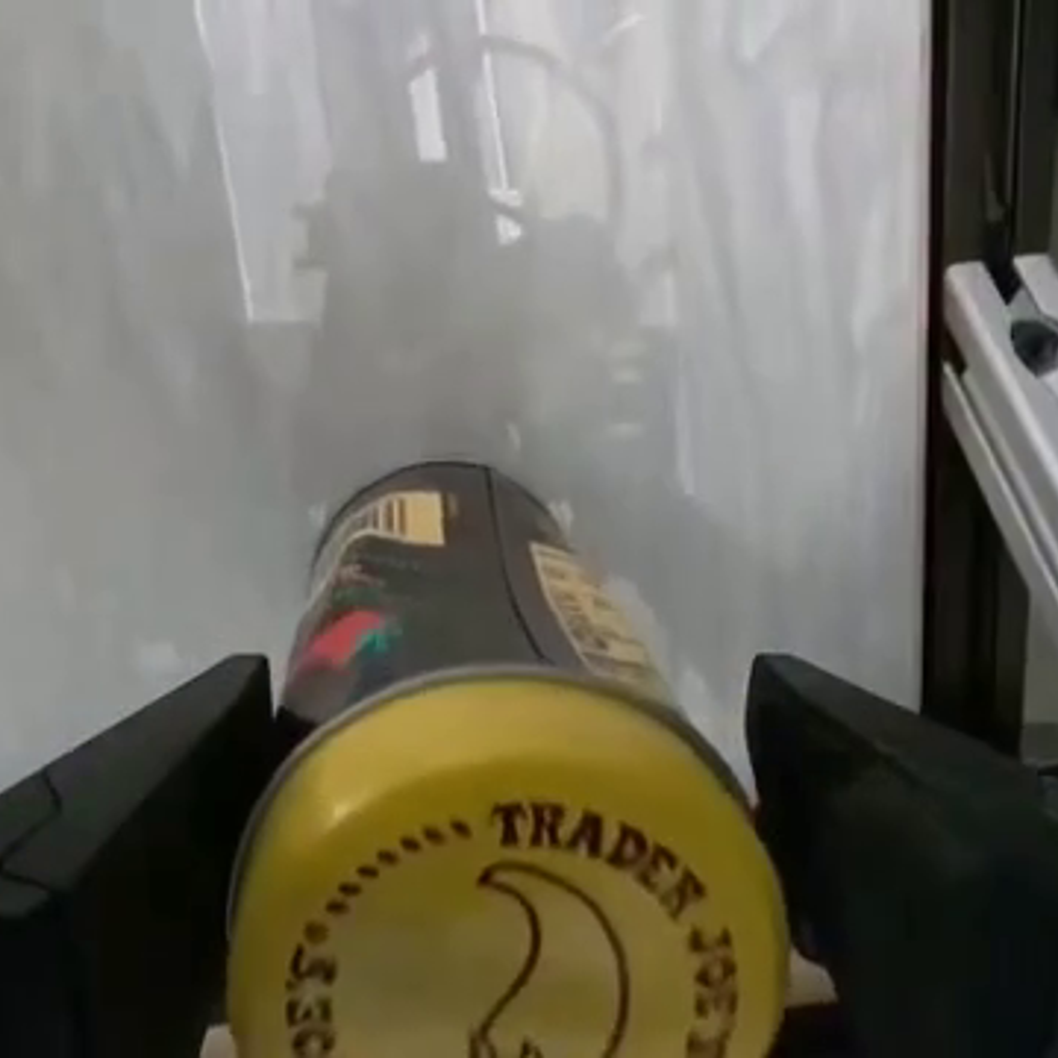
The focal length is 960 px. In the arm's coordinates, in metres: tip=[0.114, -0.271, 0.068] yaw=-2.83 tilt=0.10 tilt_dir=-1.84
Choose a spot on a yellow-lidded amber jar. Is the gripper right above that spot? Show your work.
Yellow-lidded amber jar: pixel (456, 589)
Spot straight below the gripper: (520, 702)
Error right in the picture: about -0.007 m
Error up in the picture: about 0.012 m
Picture right, in the arm's axes = (cos(yaw), sin(yaw)) = (cos(-2.83), sin(-2.83)) = (-0.952, -0.307)
Picture up, in the arm's axes = (-sin(yaw), cos(yaw)) = (0.307, -0.952)
Move = error right * picture right + error up * picture up = -0.007 * (-0.952, -0.307) + 0.012 * (0.307, -0.952) = (0.010, -0.009) m
New position = tip + move = (0.114, -0.271) + (0.010, -0.009) = (0.124, -0.280) m
Length of the move = sqrt(0.010^2 + (-0.009)^2) = 0.013 m
Lined up (within 0.02 m)? 0.013 < 0.02, so yes
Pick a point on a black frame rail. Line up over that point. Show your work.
Black frame rail: pixel (985, 606)
Spot straight below the gripper: (520, 702)
Error right in the picture: about 0.113 m
Error up in the picture: about -0.021 m (measured in the arm's xy plane; from this camera angle, the point appears above the landing spot)
Picture right, in the arm's axes = (cos(yaw), sin(yaw)) = (cos(-2.83), sin(-2.83)) = (-0.952, -0.307)
Picture up, in the arm's axes = (-sin(yaw), cos(yaw)) = (0.307, -0.952)
Move = error right * picture right + error up * picture up = 0.113 * (-0.952, -0.307) + (-0.021) * (0.307, -0.952) = (-0.114, -0.015) m
New position = tip + move = (0.114, -0.271) + (-0.114, -0.015) = (0.000, -0.286) m
Length of the move = sqrt((-0.114)^2 + (-0.015)^2) = 0.115 m
Lined up before moving (within 0.02 m)? 0.115 >= 0.02, so no
